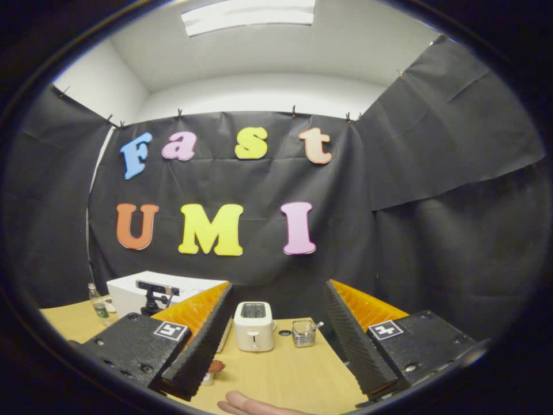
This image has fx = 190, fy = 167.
Which sits further from the lens, the point at <254, 194> or the point at <166, 91>?
The point at <166, 91>
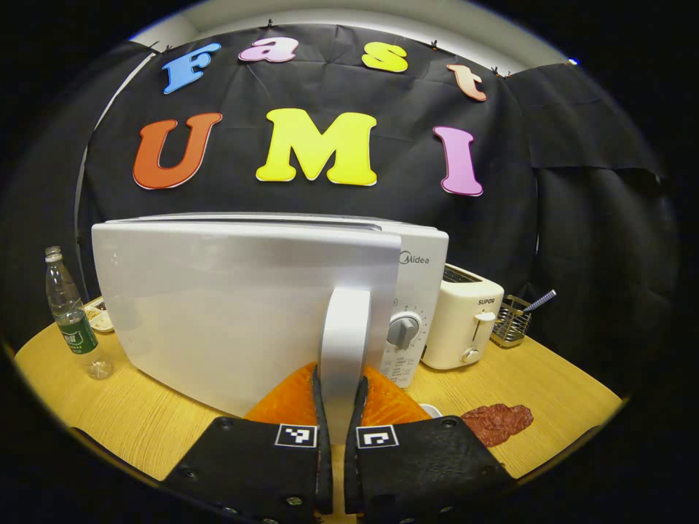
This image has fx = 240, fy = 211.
Which sits further from the lens, the point at <362, 301> or the point at <361, 434>?
The point at <362, 301>
